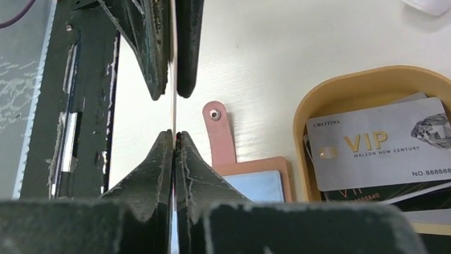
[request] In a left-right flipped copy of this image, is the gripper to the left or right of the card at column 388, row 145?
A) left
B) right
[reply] B)
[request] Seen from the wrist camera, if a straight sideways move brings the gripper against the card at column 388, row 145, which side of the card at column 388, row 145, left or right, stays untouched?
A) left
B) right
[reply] B)
